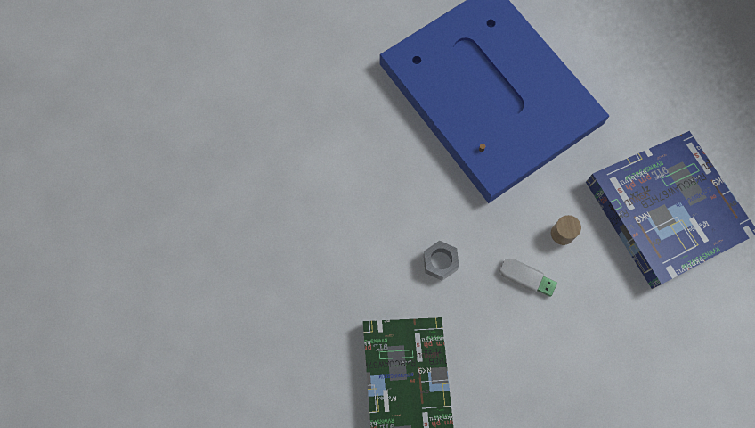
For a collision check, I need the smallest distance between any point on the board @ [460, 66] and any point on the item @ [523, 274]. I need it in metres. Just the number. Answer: 0.048
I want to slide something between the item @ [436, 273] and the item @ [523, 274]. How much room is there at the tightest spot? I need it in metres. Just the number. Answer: 0.032
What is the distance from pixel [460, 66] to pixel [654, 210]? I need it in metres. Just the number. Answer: 0.195
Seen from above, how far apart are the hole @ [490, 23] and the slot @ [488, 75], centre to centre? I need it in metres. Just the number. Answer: 0.050
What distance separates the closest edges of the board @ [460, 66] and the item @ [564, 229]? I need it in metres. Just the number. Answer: 0.045
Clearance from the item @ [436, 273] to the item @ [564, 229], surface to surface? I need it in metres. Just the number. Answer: 0.079
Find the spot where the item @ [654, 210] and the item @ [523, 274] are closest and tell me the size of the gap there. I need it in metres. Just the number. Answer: 0.065
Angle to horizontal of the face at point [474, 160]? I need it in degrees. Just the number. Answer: 0
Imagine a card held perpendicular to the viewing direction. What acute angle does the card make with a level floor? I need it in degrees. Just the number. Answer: 17
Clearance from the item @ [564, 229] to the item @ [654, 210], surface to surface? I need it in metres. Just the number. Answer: 0.030
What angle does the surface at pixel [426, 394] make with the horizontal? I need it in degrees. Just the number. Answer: 14
